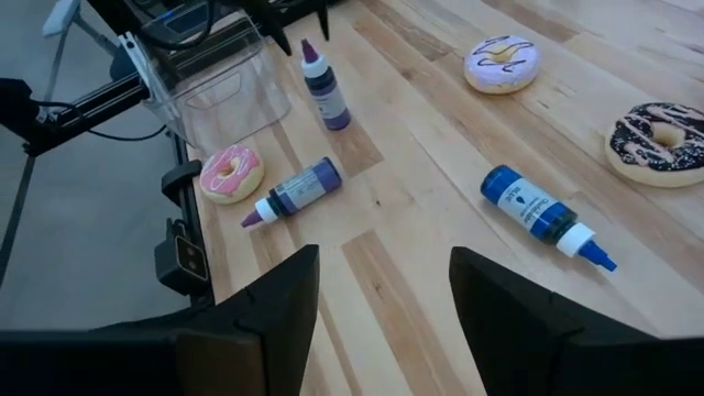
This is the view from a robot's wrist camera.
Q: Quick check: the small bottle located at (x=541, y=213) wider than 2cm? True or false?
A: true
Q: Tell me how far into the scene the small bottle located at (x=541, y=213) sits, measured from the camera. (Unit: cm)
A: 29.0cm
